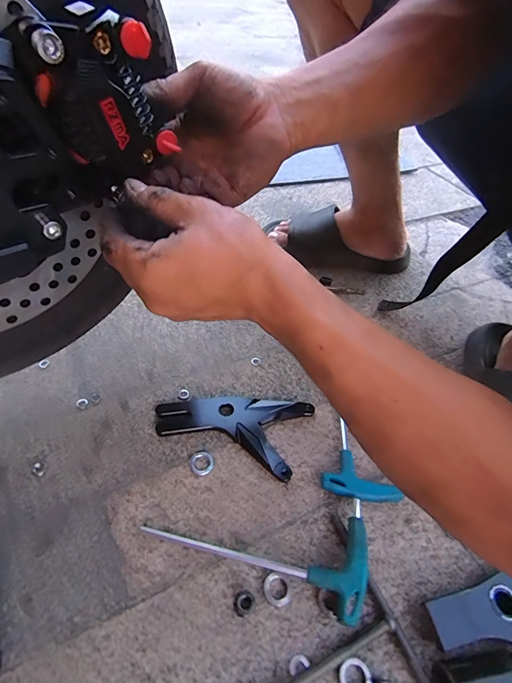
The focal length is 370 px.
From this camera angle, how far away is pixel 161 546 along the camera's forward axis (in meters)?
0.331

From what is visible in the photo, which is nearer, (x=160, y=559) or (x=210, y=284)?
(x=210, y=284)

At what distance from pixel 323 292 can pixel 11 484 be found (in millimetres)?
352

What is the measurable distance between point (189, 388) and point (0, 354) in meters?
0.194

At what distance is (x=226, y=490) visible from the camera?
0.368m

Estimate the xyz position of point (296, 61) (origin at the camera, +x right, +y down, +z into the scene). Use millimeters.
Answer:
(187, -1301, 1714)

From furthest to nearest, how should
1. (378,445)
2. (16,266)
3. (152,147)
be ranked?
(152,147), (16,266), (378,445)

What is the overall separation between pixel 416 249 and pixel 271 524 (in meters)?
0.565

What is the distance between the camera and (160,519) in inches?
13.64

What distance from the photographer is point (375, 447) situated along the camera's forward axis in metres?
0.194

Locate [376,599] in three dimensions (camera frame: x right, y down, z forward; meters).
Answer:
(0.103, 0.221, 0.316)

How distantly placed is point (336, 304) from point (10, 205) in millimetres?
194

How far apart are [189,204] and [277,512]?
29.0 centimetres

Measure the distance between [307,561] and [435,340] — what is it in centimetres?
34.9

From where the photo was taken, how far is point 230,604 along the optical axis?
0.307m

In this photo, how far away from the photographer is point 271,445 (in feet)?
1.326

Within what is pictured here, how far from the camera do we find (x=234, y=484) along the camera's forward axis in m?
0.373

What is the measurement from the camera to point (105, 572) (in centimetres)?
31.7

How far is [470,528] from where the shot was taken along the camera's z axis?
0.167m

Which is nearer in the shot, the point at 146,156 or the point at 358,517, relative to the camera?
the point at 146,156

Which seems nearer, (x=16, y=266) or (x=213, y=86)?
(x=16, y=266)

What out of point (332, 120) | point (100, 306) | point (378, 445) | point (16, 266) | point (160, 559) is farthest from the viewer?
point (100, 306)

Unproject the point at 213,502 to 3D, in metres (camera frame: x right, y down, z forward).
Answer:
(-0.042, 0.157, 0.360)
